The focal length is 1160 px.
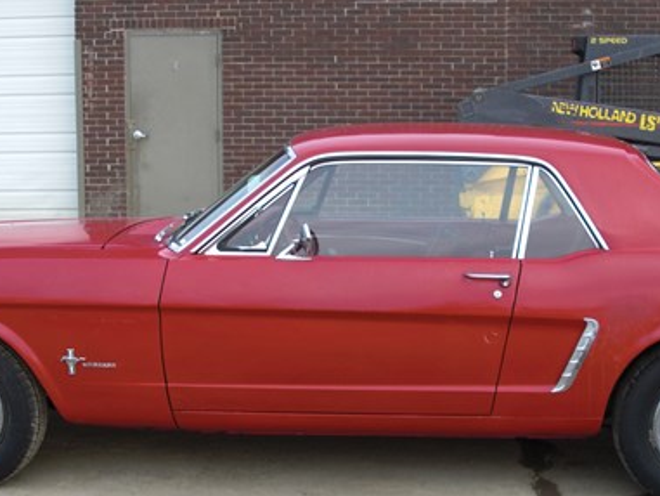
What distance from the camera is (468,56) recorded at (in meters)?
12.4

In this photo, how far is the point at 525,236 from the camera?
4949 millimetres

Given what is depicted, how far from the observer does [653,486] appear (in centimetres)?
487

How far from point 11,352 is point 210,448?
121 cm

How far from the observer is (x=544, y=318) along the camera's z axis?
480cm

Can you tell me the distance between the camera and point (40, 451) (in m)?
5.85

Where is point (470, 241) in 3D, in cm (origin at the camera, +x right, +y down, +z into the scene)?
(61, -3, 503)

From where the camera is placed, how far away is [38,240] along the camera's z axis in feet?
18.2

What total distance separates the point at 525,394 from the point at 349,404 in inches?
29.6

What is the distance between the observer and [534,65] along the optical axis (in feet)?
40.5

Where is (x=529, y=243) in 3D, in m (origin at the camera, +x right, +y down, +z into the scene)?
(0.85, -0.02, 4.94)

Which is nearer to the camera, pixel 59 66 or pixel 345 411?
pixel 345 411

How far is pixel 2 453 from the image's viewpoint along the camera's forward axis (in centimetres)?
518

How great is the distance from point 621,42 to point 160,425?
7.31 m

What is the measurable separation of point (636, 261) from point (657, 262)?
3.4 inches

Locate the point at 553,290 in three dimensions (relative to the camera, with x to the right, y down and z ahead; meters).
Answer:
(0.94, 0.18, 4.81)

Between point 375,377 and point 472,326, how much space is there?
0.46 meters

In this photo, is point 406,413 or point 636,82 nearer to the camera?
point 406,413

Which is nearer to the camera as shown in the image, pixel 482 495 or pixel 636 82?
pixel 482 495

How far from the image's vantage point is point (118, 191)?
13065 millimetres

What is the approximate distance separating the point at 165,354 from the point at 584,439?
2326 mm
